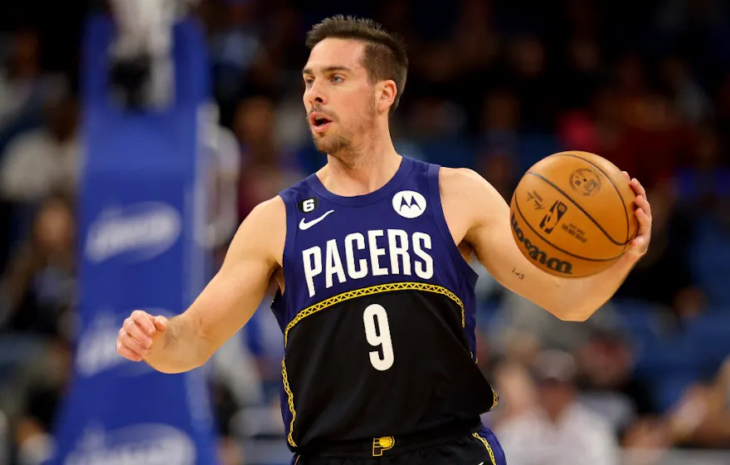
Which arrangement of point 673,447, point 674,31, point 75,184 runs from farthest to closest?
point 674,31, point 75,184, point 673,447

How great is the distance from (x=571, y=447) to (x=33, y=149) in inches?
316

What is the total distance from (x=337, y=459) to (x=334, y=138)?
47.8 inches

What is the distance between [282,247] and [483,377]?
0.91 metres

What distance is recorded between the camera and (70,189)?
20.2 metres

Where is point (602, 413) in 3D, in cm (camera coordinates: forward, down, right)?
(1736, 144, 189)

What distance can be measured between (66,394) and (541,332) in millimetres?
4556

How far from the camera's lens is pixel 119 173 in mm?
14195

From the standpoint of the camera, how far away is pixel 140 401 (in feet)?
45.5

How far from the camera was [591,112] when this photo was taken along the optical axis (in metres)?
24.0

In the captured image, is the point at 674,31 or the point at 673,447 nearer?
the point at 673,447

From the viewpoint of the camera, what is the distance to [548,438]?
51.3 ft

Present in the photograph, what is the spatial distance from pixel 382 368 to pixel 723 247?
1501 cm

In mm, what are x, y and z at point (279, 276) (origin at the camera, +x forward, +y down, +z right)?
(8336, 169, -327)

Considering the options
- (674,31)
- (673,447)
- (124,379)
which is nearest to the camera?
(124,379)

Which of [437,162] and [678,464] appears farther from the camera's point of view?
[437,162]

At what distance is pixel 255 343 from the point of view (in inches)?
745

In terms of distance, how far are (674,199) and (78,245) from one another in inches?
320

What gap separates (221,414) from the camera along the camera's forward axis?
16.5 metres

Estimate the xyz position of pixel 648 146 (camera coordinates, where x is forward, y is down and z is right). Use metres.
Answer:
(22.31, -0.88, 2.89)

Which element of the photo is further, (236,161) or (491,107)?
(491,107)

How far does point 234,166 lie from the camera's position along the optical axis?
54.5 feet

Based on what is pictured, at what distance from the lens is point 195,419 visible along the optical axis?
13.8m
